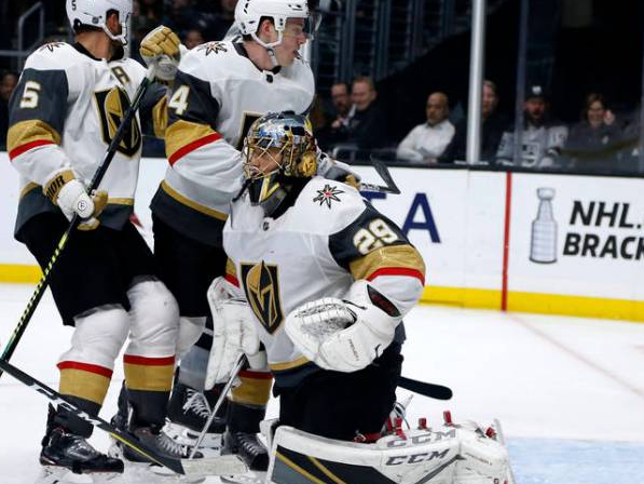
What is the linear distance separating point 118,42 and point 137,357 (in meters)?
0.84

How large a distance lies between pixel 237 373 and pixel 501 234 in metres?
7.20

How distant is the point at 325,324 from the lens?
6013 mm

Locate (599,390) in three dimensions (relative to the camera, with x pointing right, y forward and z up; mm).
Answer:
(955, 10185, -511)

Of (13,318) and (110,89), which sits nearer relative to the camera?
(110,89)

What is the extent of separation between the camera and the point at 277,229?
6398 millimetres

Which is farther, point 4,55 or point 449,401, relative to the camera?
point 4,55

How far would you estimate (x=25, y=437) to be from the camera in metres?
8.00

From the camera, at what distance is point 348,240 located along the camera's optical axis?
20.2 ft

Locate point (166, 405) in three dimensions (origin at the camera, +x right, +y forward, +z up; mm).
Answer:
(-383, 7270, -403)

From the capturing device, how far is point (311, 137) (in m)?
6.47

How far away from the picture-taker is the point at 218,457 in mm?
6590

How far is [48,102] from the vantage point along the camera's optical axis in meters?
7.00

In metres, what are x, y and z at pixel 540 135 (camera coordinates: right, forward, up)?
(1.12, 15.18, 0.55)

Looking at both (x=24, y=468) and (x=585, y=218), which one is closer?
(x=24, y=468)

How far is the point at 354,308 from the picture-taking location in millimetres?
5979

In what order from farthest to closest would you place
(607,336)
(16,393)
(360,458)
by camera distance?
1. (607,336)
2. (16,393)
3. (360,458)

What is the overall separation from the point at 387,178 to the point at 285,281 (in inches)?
22.6

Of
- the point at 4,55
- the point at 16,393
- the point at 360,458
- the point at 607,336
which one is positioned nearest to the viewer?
the point at 360,458

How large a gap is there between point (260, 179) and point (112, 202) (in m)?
0.78

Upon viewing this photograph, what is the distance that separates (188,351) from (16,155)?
95 centimetres

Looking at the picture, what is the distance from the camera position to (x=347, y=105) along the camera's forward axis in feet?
51.3

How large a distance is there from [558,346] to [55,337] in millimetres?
2065
